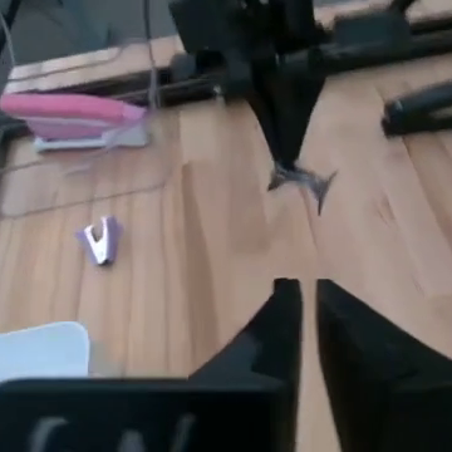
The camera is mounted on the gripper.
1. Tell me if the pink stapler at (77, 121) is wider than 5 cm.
yes
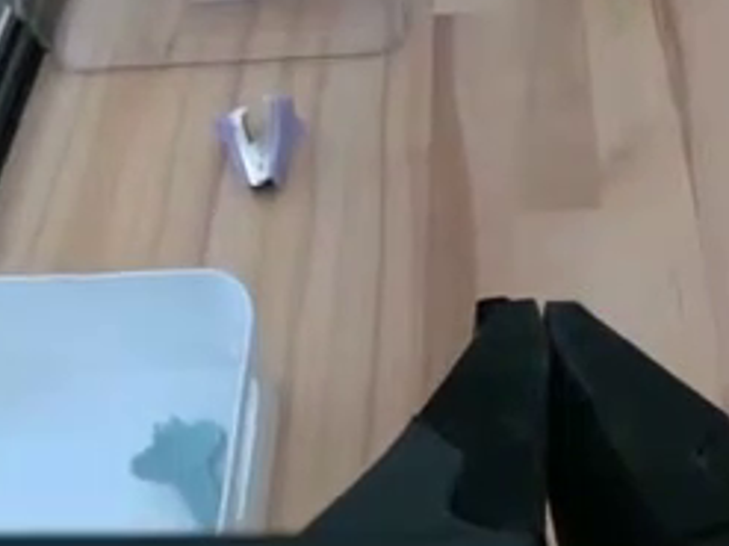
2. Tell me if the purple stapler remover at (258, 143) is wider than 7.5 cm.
no
